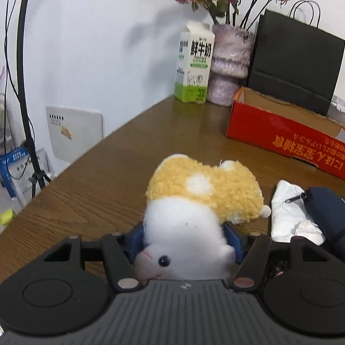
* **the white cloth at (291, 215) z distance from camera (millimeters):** 180
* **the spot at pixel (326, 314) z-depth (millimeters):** 32
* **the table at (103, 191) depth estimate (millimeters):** 205
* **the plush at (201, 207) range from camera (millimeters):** 130
